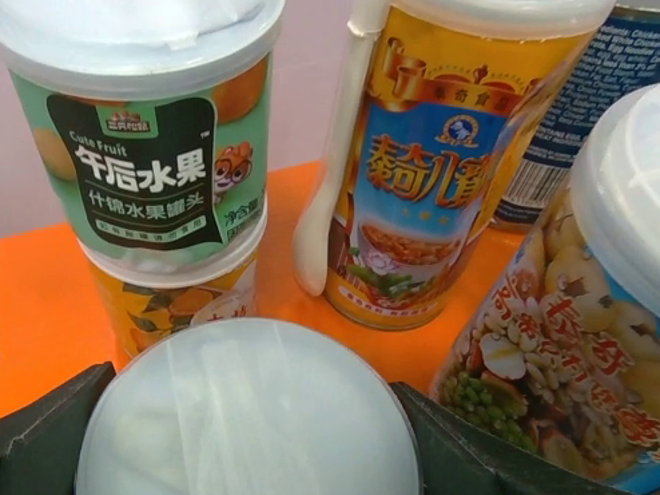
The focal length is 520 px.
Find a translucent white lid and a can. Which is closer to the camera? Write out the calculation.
Translucent white lid: at (249, 486), depth ≈ 10.6 cm
Can: at (150, 308), depth ≈ 18.0 cm
Comparison: 10.6 < 18.0
Closer: translucent white lid
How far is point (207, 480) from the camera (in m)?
0.106
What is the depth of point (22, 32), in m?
0.105
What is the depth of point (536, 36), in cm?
12.6
